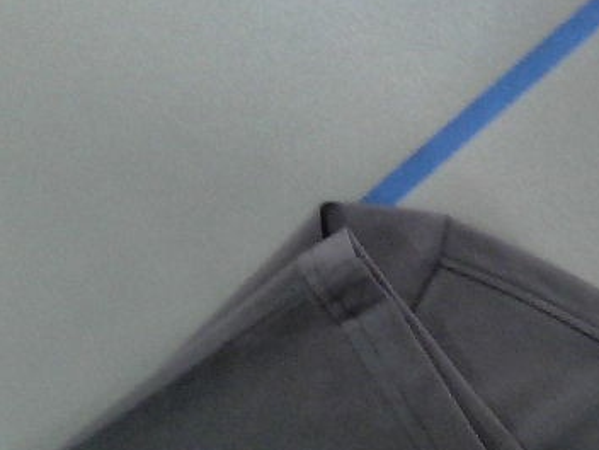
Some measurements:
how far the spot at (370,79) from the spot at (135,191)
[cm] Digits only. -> 9.7
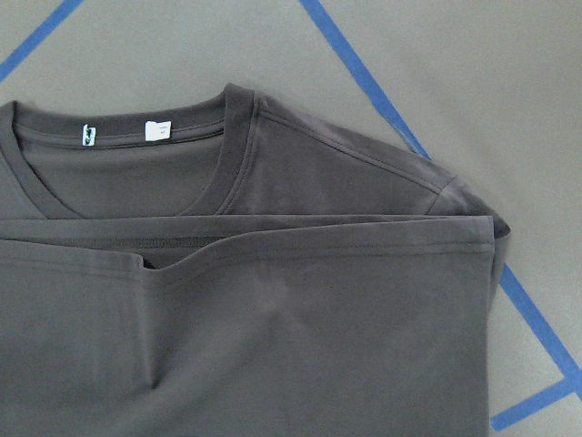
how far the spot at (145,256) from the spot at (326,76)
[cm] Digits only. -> 17.7
